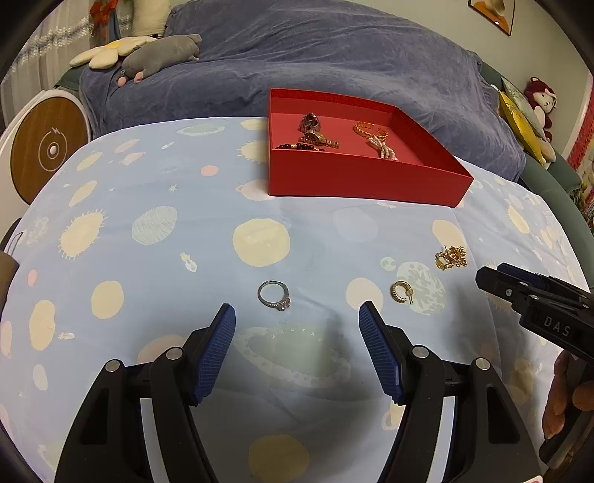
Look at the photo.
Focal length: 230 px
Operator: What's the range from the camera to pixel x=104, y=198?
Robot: around 189 millimeters
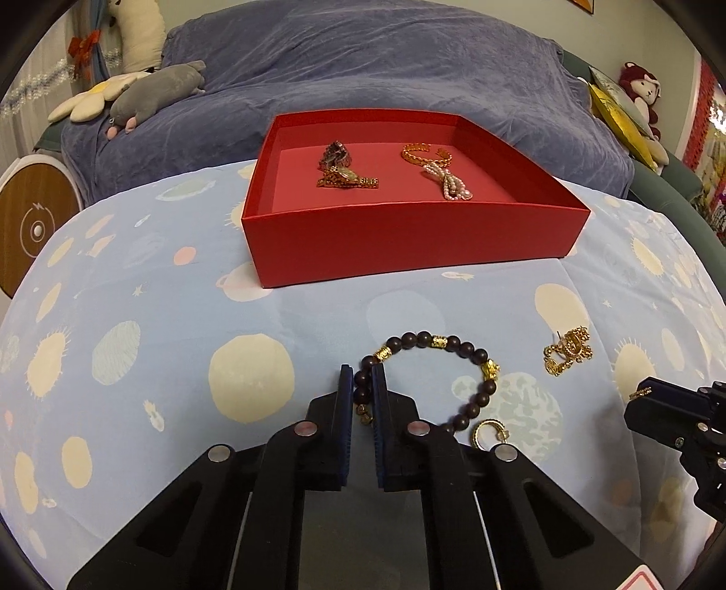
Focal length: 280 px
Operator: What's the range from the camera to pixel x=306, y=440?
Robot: around 72 millimeters
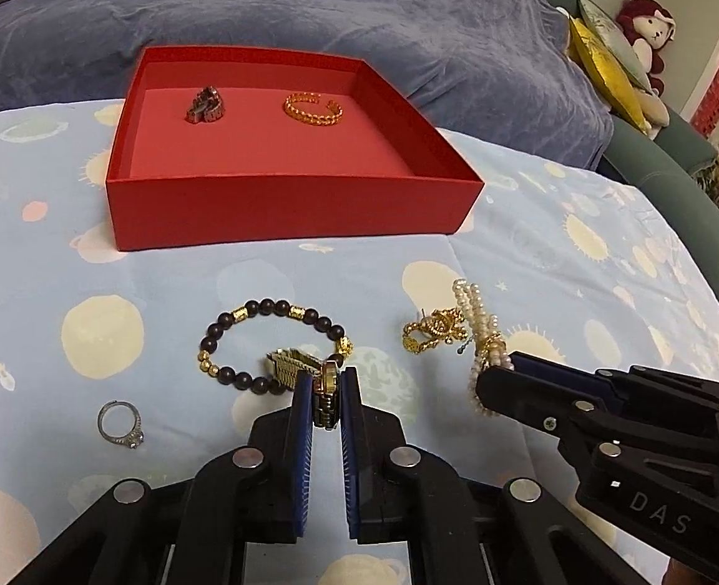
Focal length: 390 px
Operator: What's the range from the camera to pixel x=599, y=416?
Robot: around 103 millimeters
